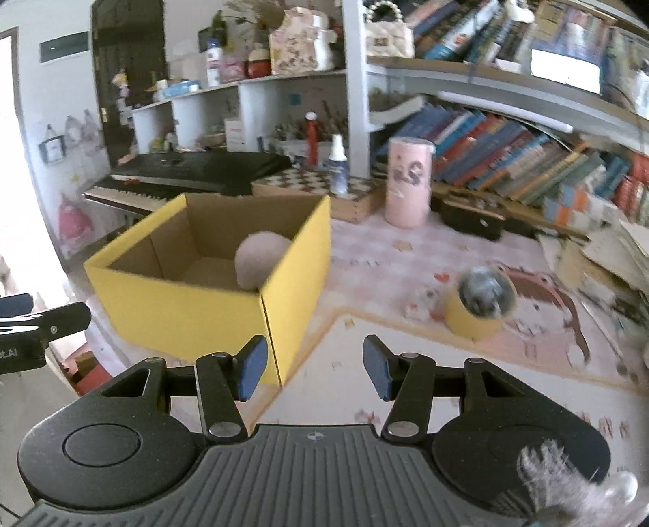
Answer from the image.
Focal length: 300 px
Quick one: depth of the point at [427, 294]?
373 millimeters

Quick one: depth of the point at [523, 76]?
407 millimeters

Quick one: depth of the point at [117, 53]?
1373 millimeters

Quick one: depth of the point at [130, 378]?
73 millimeters

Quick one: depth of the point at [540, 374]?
260 millimeters

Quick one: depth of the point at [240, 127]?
925 millimeters

